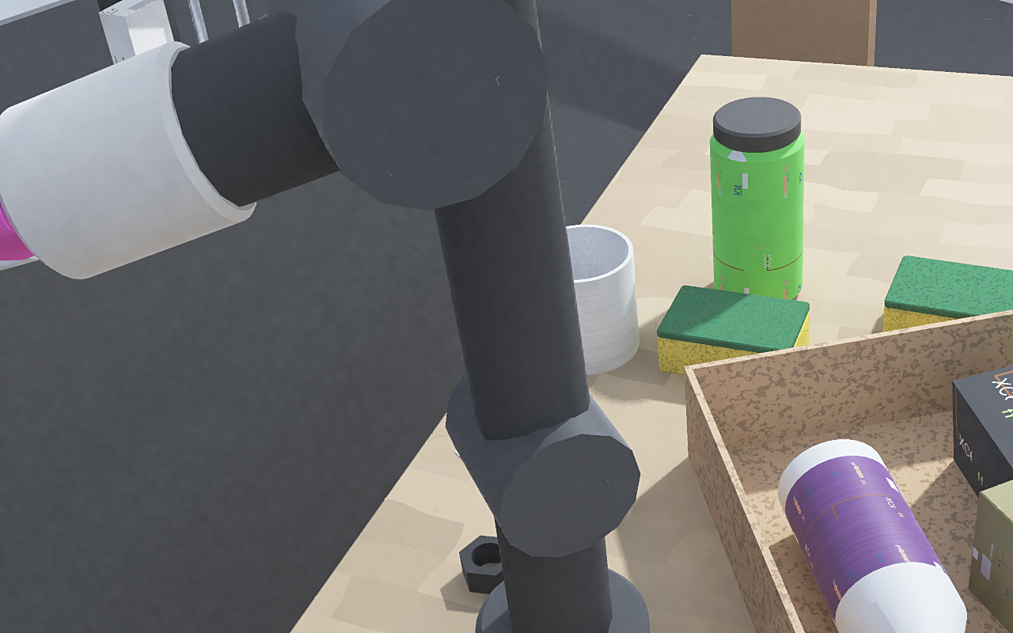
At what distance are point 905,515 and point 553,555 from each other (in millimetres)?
214

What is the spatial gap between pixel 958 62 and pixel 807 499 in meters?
2.685

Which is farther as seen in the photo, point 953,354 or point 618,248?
point 618,248

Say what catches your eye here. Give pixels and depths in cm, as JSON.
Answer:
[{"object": "jar", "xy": [757, 197], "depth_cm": 97.5}, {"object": "sponge", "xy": [727, 327], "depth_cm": 96.0}]

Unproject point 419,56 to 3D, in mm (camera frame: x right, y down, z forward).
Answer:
(-26, -78, 410)

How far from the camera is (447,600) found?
0.824 m

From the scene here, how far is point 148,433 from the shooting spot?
3.276ft

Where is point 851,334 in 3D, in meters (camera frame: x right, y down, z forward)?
(0.253, 0.013, 0.998)

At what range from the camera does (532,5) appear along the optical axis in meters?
0.542

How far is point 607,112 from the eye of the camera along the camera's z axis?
319.7cm

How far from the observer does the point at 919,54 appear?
128.71 inches

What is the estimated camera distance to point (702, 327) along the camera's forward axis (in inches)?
37.89

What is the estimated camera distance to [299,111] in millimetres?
434

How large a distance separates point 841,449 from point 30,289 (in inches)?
20.17

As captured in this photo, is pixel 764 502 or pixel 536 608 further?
pixel 764 502

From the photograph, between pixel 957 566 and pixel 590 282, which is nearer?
pixel 957 566

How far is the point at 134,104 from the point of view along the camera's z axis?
1.449ft

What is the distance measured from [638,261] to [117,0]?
2144mm
